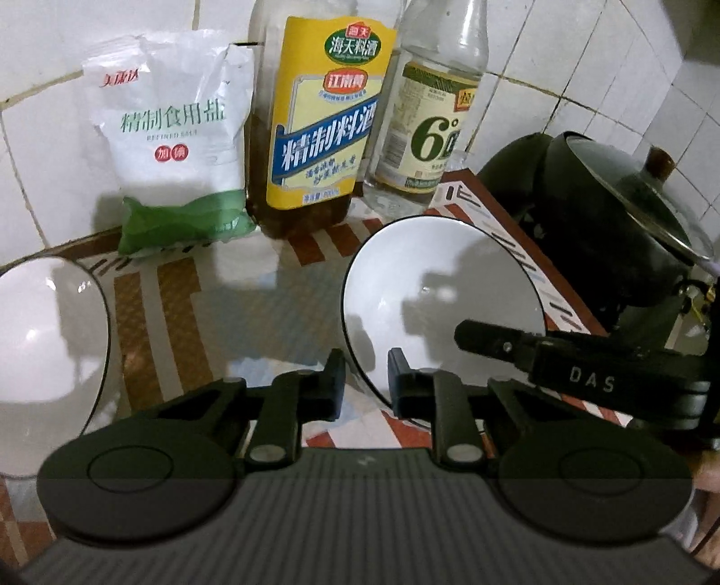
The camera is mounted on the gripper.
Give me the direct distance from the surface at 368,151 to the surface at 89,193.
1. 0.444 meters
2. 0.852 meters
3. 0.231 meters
3
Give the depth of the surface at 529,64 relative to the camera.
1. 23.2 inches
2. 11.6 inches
2
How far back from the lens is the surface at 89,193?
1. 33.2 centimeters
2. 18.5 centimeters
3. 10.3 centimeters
2
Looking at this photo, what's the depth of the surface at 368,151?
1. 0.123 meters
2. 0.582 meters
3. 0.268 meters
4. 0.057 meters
3
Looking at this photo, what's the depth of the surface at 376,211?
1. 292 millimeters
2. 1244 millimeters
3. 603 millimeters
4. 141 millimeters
1
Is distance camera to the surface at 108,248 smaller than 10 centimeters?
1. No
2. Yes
1
